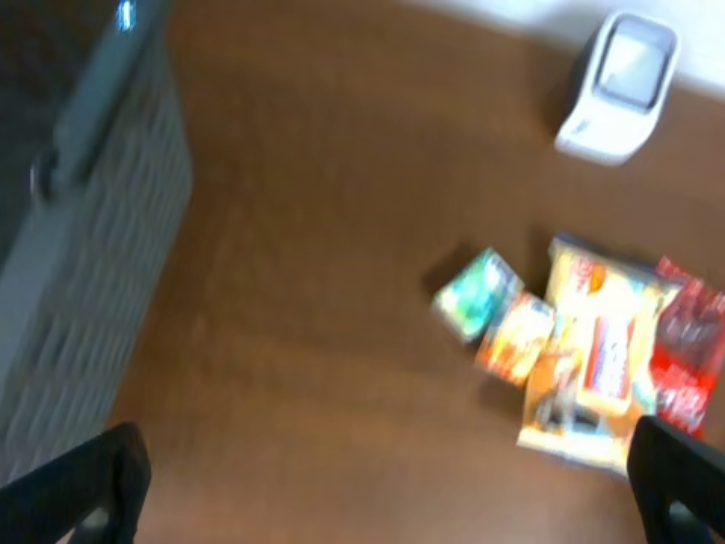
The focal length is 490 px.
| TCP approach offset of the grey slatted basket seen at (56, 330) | 13.7 centimetres |
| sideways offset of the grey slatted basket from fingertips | Left by 17.0 centimetres |
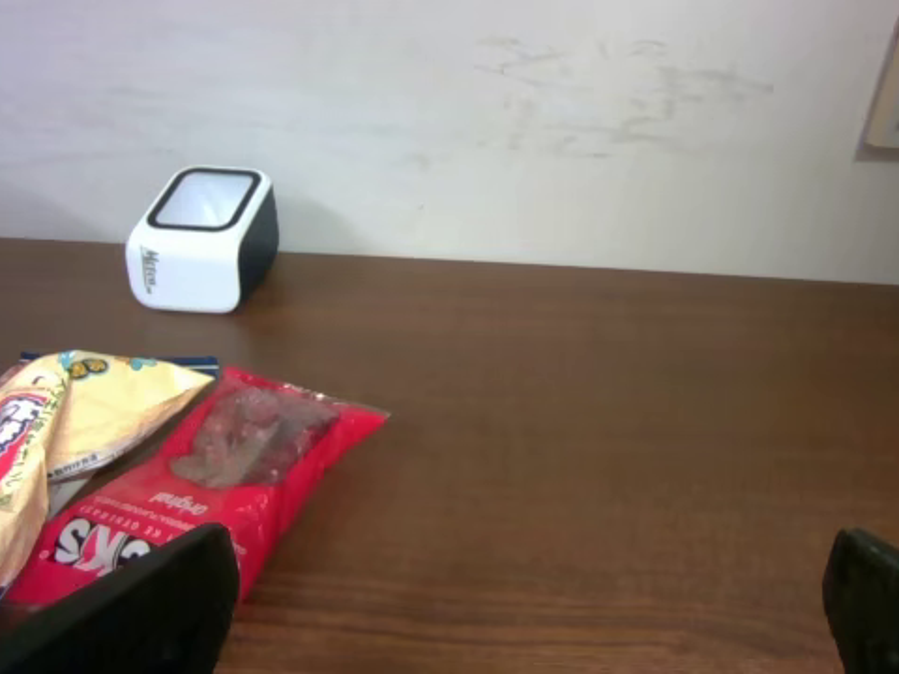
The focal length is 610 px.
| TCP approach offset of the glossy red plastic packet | 18.3 centimetres |
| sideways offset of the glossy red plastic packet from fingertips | Left by 14.6 centimetres |
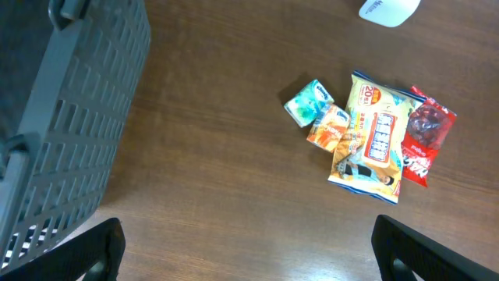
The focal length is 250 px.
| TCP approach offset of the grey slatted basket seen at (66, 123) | 12.9 centimetres |
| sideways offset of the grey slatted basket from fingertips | Left by 15.8 centimetres |
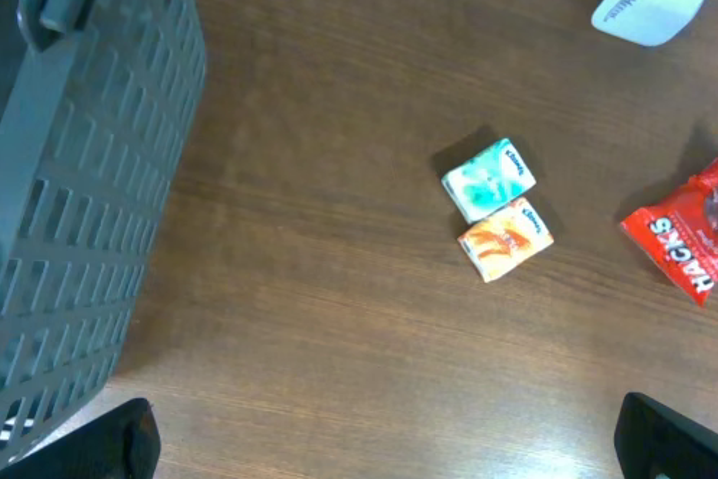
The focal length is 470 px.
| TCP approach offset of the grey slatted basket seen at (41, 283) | 12.4 centimetres |
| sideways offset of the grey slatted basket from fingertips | Left by 16.8 centimetres |
